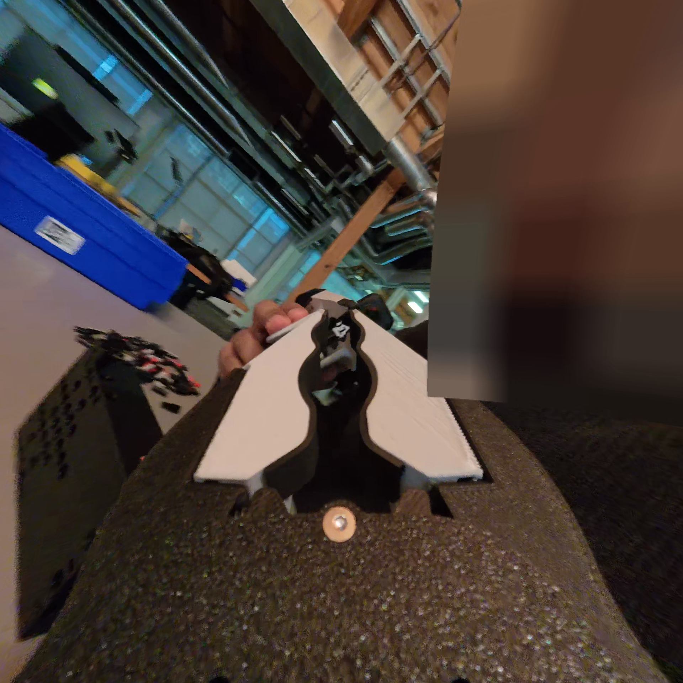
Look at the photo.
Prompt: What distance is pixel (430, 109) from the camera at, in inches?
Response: About 108.2 in.

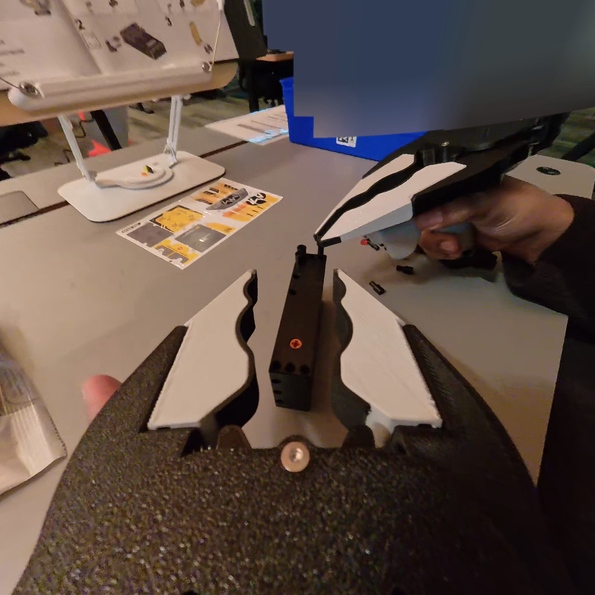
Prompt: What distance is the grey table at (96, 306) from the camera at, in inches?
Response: About 9.4 in.

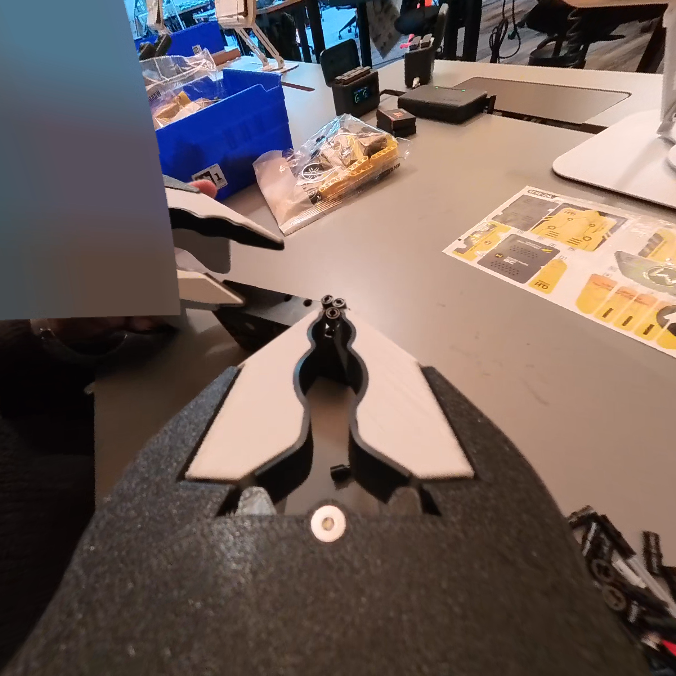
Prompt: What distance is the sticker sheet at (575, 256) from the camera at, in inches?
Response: About 9.1 in.

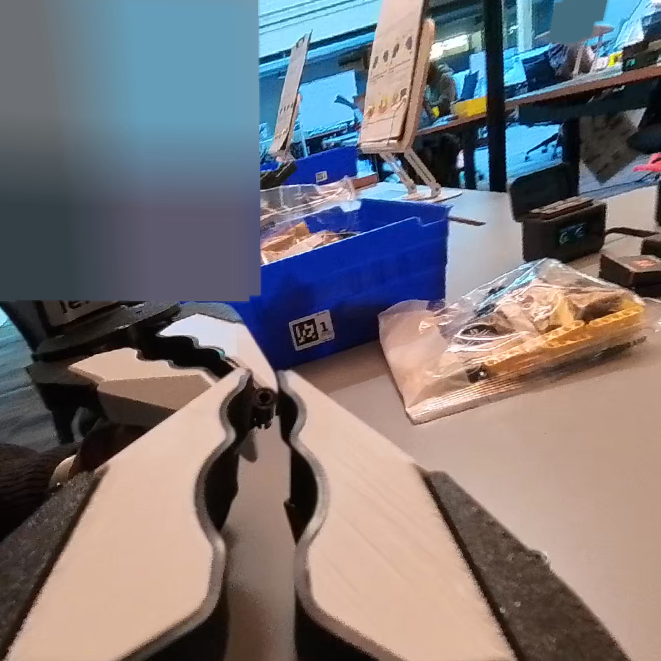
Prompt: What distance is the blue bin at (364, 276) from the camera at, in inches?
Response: About 19.4 in.

